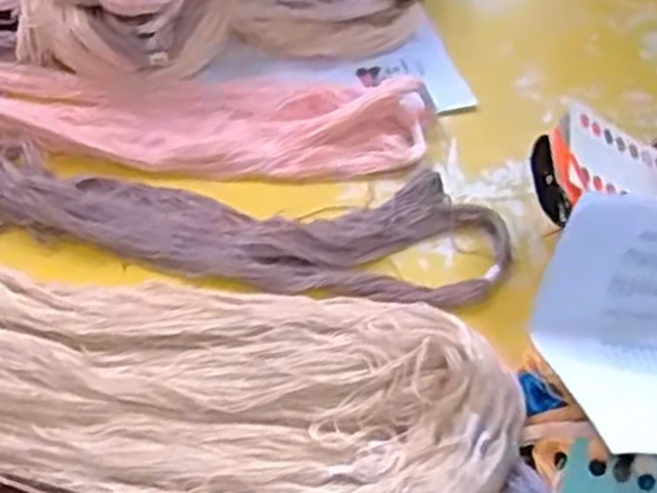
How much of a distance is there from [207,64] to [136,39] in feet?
0.227

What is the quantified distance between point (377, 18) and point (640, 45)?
248 mm

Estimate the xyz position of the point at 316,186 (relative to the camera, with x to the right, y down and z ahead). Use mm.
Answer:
(-10, -48, 701)

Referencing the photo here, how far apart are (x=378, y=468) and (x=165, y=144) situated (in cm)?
29.4

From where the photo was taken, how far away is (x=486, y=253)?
693 mm

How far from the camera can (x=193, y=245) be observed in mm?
637

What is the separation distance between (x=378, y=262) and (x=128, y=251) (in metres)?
0.189

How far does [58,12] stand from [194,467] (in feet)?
1.211

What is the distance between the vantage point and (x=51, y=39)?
2.231ft

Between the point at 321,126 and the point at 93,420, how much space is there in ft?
0.994

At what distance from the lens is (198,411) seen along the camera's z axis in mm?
559

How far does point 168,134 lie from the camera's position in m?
0.688

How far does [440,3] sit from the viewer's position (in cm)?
82.0

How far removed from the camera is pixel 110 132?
0.673 meters

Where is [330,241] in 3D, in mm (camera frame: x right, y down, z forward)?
(1, -4, 658)

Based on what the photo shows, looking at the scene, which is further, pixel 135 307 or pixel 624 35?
pixel 624 35

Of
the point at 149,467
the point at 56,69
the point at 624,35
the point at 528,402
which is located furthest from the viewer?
the point at 624,35

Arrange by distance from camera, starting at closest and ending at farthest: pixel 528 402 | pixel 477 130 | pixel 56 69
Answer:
pixel 528 402 < pixel 56 69 < pixel 477 130

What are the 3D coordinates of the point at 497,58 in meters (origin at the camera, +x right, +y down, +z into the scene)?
(0.149, -0.168, 0.806)

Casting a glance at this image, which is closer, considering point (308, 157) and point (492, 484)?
point (492, 484)

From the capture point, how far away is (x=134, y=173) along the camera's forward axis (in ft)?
2.187

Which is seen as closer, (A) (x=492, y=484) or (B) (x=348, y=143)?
(A) (x=492, y=484)

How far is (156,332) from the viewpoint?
1.902ft
